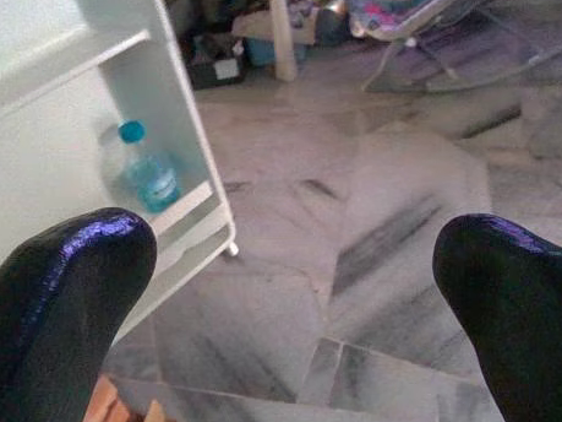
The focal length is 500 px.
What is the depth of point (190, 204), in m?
0.703
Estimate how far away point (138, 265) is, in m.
0.099
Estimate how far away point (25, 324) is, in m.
0.061
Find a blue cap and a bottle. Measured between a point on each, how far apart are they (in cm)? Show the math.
Blue cap: pixel (130, 130), depth ≈ 63.8 cm
Bottle: pixel (149, 173), depth ≈ 67.8 cm
Offset in the image plane ≈ 5.5 cm
Depth offset = 67.8 − 63.8 = 4.0 cm
Total distance = √(offset in the image plane² + depth offset²) = √(5.5² + 4.0²) = 6.8 cm
